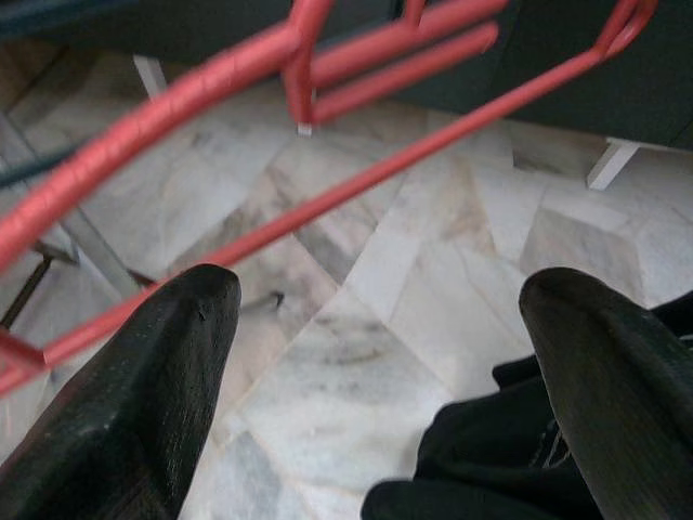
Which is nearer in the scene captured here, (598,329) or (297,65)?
(598,329)

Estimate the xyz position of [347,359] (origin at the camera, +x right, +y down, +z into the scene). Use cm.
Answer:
(-0.7, 18.2, 82.0)

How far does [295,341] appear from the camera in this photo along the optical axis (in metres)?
0.83

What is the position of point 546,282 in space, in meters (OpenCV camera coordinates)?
(0.042, 0.005, 0.095)

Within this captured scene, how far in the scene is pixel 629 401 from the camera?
0.07 meters

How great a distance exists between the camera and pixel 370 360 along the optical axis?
0.82 m

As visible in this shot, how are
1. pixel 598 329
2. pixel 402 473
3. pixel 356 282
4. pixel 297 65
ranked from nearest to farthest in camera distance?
pixel 598 329, pixel 297 65, pixel 402 473, pixel 356 282

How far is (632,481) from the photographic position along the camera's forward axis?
0.217 ft

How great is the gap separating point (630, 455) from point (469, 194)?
1.00 metres

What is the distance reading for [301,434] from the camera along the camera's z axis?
2.459 ft

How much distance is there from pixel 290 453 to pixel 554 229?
72.8 cm

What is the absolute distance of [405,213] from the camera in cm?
98.8

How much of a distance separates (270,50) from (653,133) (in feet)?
3.15

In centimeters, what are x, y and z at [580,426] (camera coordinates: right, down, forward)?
(4.1, 3.0, 7.9)

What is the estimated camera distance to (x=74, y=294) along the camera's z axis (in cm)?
86.1

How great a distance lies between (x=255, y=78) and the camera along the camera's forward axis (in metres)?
0.11

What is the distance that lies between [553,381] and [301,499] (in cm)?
71.7

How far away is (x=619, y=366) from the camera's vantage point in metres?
0.07

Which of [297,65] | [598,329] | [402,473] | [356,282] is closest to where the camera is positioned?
[598,329]

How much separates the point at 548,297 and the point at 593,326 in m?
0.02

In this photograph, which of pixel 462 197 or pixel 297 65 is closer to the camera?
pixel 297 65

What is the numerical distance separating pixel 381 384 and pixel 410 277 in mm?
228

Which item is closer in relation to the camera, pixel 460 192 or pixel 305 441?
pixel 305 441
